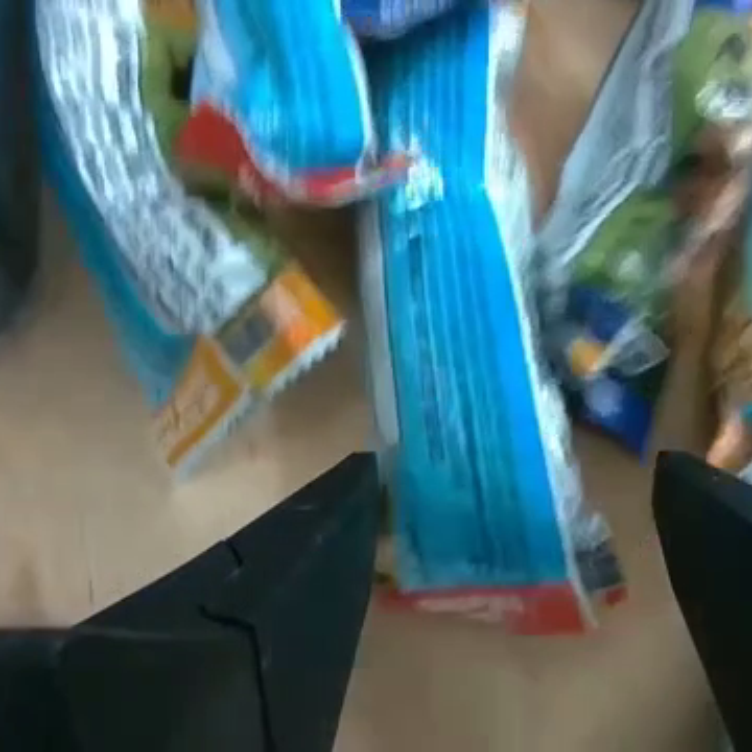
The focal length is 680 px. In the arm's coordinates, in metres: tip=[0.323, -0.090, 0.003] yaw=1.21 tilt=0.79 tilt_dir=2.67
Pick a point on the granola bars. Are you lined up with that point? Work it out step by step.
Granola bars: pixel (471, 333)
Where the gripper would land if lowered straight down: (533, 487)
Error right in the picture ≈ -0.012 m
Error up in the picture ≈ 0.019 m
Picture right, in the arm's axes = (cos(yaw), sin(yaw)) = (cos(1.21), sin(1.21)) = (0.353, 0.936)
Picture up, in the arm's axes = (-sin(yaw), cos(yaw)) = (-0.936, 0.353)
Move = error right * picture right + error up * picture up = -0.012 * (0.353, 0.936) + 0.019 * (-0.936, 0.353) = (-0.022, -0.005) m
Goal = tip + move = (0.323, -0.090) + (-0.022, -0.005) = (0.301, -0.095) m
Distance to move = sqrt((-0.022)^2 + (-0.005)^2) = 0.023 m
Lined up (within 0.02 m)? 0.023 >= 0.02, so no
